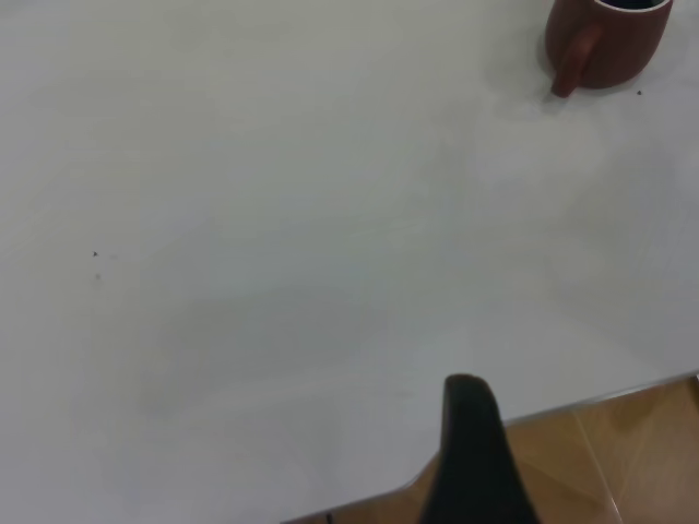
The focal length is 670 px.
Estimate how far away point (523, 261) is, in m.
0.528
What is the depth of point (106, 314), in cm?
51.5
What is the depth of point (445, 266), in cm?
52.8
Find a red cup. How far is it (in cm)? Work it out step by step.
Position in the image: (606, 45)
Edges: (545, 49), (656, 49)
Size in the image = 656 - 545 = 111 px
Physical size ≈ 9.1 cm
Depth = focal length · physical size / size in the image = 670 · 9.1 / 111 = 54.9 cm
